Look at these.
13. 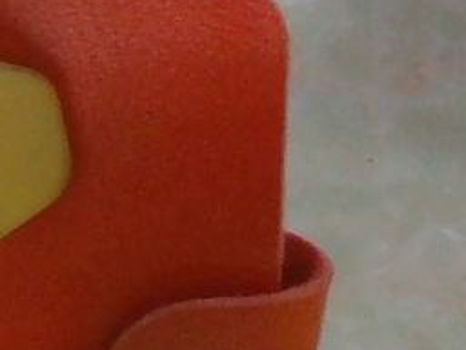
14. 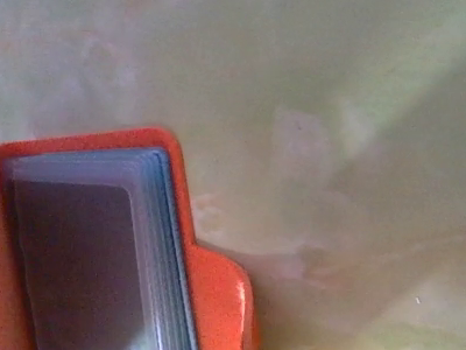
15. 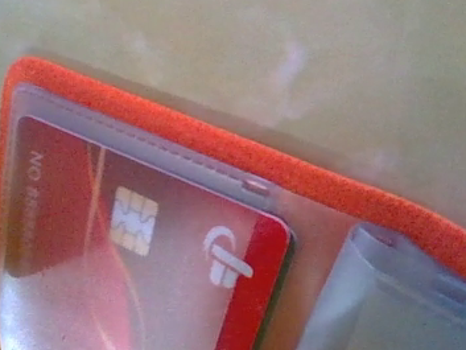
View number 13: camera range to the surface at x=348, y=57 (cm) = 26.8
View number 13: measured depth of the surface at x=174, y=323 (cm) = 9.1
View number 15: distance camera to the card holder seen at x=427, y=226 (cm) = 7.4
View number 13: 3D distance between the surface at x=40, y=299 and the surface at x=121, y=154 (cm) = 2.2
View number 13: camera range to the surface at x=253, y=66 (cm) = 8.7
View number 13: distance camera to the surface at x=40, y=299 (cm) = 9.5
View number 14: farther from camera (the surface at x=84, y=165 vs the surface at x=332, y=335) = surface at x=84, y=165
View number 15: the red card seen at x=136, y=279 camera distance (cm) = 9.5
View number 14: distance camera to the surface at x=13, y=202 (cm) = 14.1
